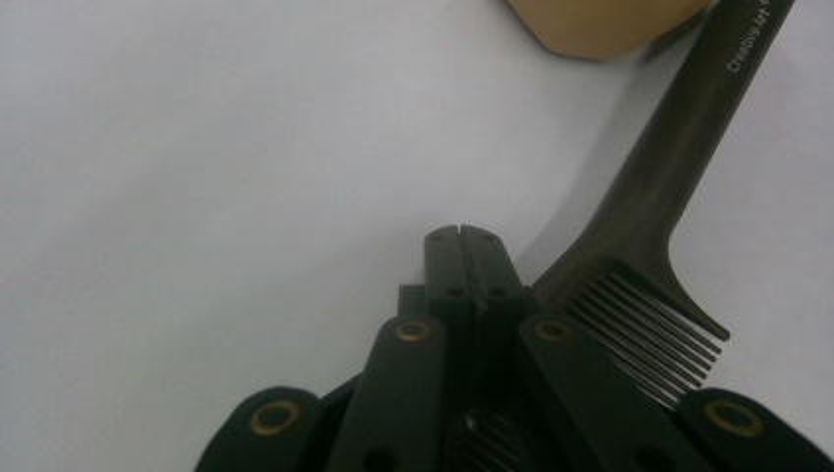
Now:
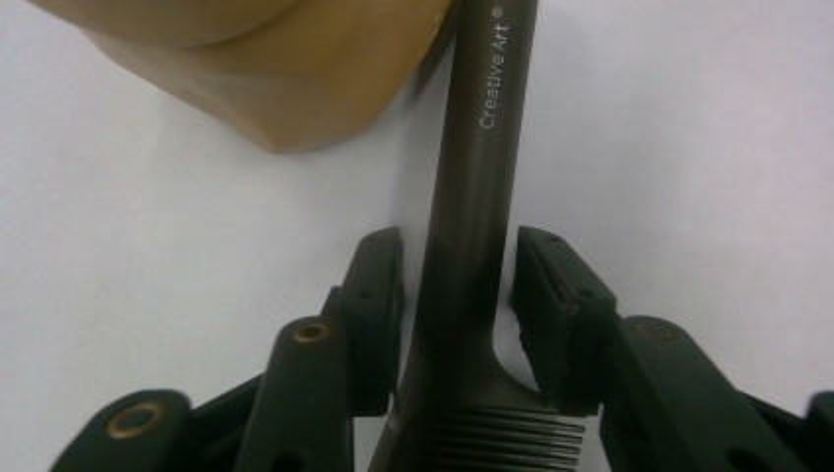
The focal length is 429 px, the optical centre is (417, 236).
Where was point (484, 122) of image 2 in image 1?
[731, 66]
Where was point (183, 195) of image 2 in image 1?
[450, 50]
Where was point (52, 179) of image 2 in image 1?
[354, 0]
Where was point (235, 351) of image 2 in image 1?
[448, 179]
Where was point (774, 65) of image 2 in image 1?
out of view
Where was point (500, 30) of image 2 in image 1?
[761, 16]
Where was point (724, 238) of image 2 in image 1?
out of view
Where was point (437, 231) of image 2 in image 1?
[667, 139]
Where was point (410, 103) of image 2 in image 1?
[645, 60]
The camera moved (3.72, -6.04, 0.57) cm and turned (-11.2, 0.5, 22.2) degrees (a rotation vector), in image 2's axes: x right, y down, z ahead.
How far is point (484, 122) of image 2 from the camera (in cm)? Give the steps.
Same point in image 1: (731, 66)
Lens distortion: small
Corrected for the turn = (731, 66) rotated by (11.2, -0.5, -22.2) degrees = (652, -163)
Parallax in y = -163 - 122 = -285 px
Pixels from centre = -163 - 236 = -399 px
Depth = (focal length * move down - pixels from centre * move ahead) / parallax = (429 * (-6.04) - (-399) * 0.57) / (-285) = (-2591.16 - (-227.43)) / (-285) = -2363.73 / (-285) = 8.3 cm
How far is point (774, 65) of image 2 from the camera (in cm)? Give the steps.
Same point in image 1: out of view, so can't triangulate
Estimated depth ≈ 12.1 cm
